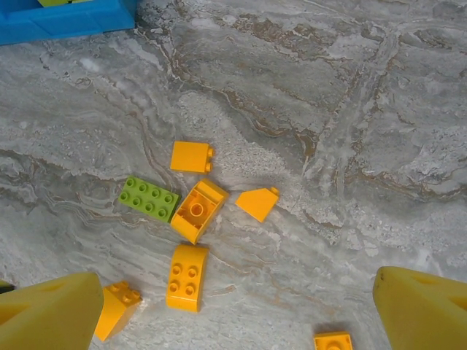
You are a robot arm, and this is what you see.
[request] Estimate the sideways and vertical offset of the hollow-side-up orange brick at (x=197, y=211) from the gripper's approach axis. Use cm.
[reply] It's 3.8 centimeters left and 8.3 centimeters down in the gripper's frame.
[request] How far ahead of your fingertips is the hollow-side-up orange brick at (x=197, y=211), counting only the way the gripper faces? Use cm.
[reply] Approx. 17.4 centimeters.
